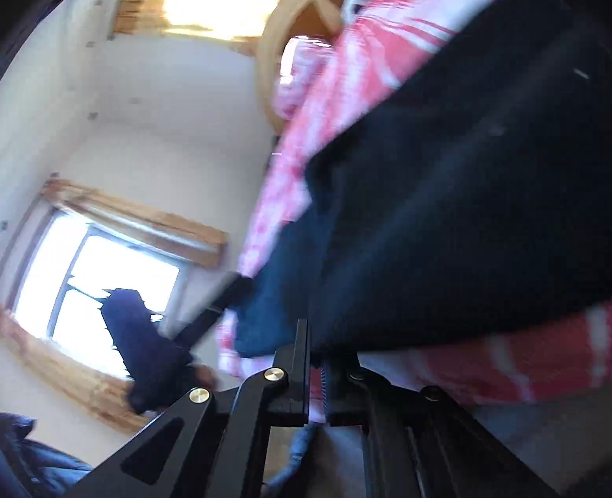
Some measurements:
the spot at pixel <217, 165> depth (from camera): 196 cm
sensor-to-spot at pixel <143, 119> distance: 163 cm
the spot at pixel <139, 242> distance to camera: 131 cm
the spot at pixel <183, 206> camera distance: 164 cm
closer to camera (the spot at pixel <168, 219> vs the spot at pixel <145, 138>): the spot at pixel <168, 219>
distance between the spot at pixel <418, 170> and the spot at pixel <168, 219>: 168 cm
the spot at pixel <418, 170> z distance from camera: 9 cm
